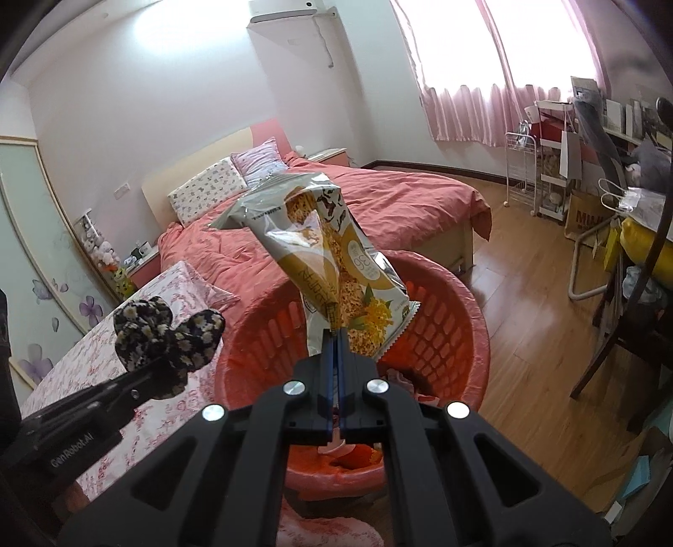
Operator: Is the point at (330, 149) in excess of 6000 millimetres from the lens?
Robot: nope
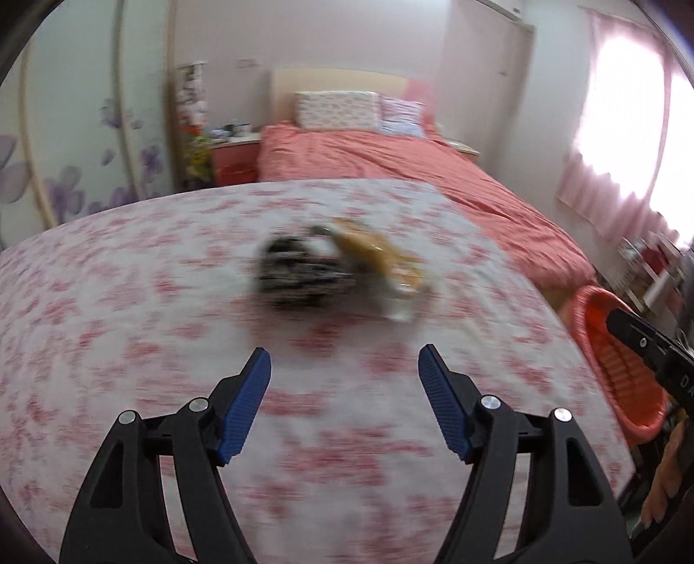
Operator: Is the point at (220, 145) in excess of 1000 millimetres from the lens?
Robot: yep
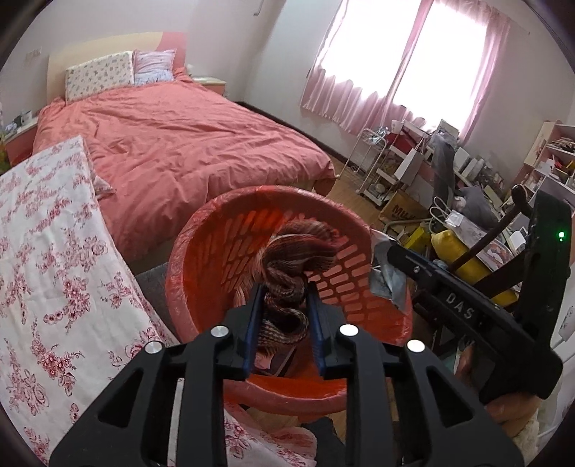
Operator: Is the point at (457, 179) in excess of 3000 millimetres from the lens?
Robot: nope
